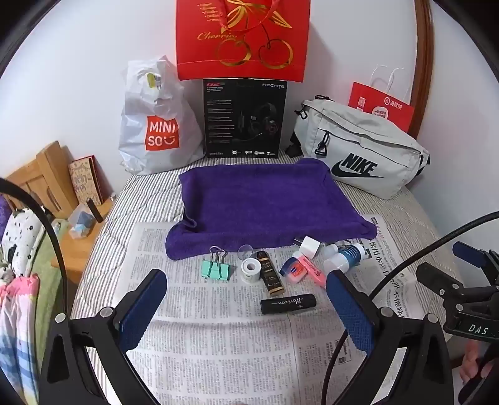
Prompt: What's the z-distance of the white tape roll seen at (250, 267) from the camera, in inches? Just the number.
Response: 10.9

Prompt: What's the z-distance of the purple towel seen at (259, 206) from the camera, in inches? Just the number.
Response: 15.4

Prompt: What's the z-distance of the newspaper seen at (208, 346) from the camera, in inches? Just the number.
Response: 8.0

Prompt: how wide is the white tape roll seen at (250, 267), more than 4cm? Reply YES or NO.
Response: NO

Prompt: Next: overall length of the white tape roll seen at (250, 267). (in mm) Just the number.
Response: 39

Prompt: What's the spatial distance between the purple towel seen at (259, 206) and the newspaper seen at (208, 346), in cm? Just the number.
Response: 27.6

